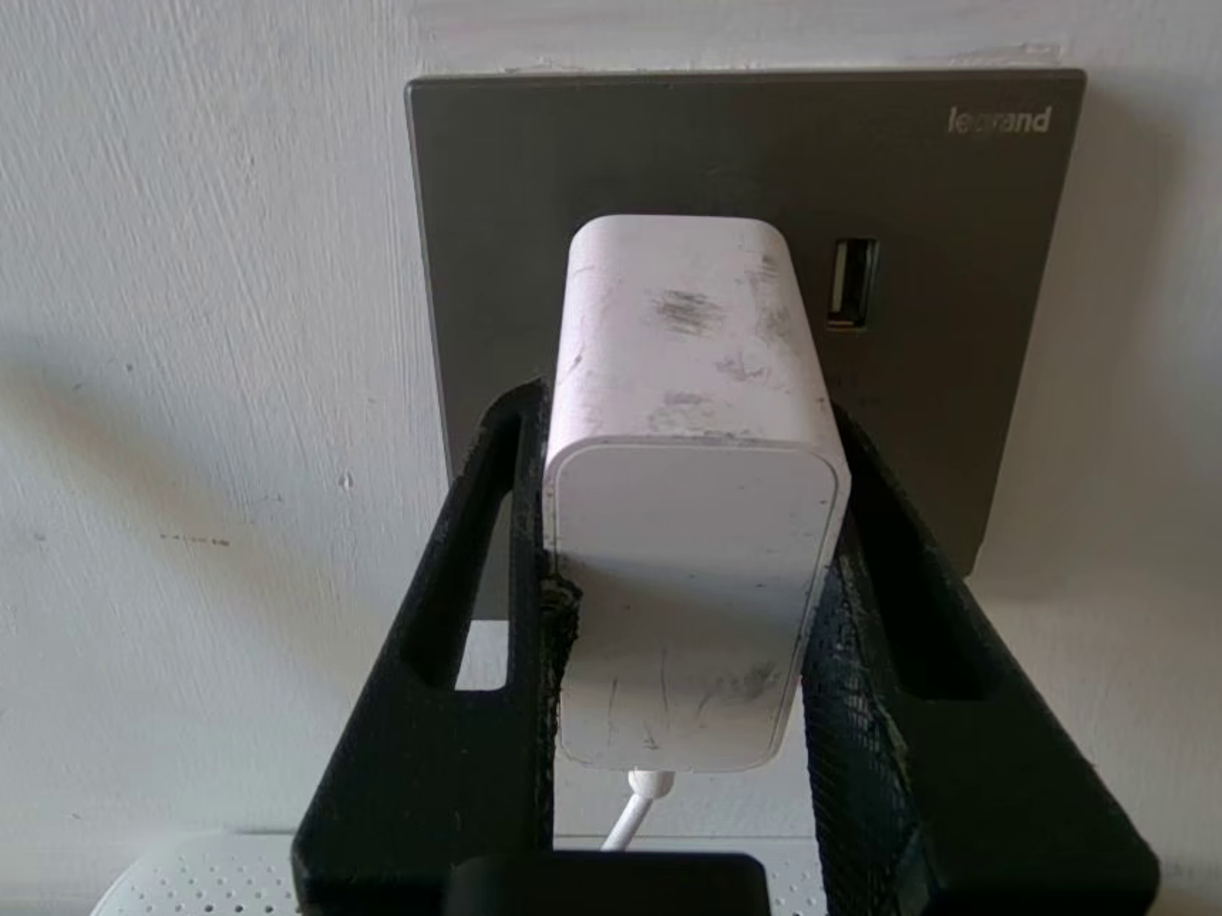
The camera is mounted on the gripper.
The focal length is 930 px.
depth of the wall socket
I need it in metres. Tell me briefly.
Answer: The wall socket is at a depth of 0.129 metres.
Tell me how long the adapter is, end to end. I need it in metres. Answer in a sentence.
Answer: The physical length of the adapter comes to roughly 0.069 metres.
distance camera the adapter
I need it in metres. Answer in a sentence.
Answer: The photo places the adapter at a depth of 0.089 metres.
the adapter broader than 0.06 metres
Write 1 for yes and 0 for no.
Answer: 0
